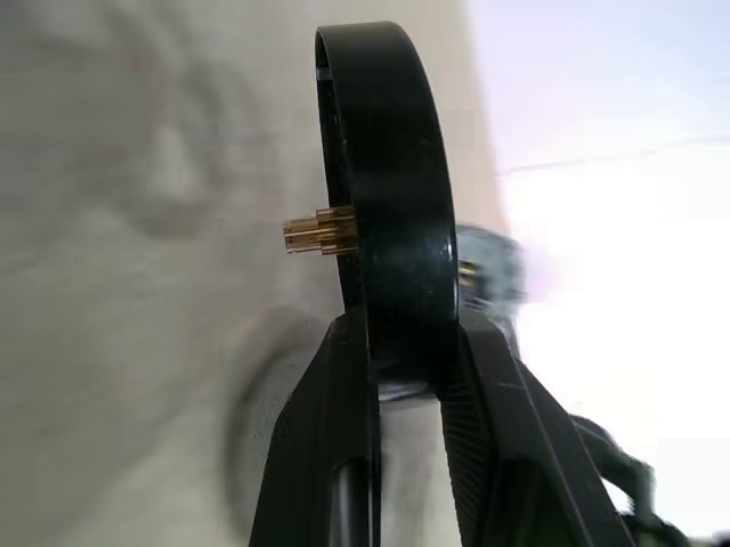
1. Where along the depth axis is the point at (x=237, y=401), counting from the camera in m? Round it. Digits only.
0.17
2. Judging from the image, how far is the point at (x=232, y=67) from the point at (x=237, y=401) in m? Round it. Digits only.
0.13
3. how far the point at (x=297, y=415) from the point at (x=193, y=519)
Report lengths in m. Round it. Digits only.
0.11
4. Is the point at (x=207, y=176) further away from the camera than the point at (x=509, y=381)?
yes
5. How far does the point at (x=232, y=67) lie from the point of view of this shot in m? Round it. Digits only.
0.18
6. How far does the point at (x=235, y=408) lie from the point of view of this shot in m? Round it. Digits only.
0.17
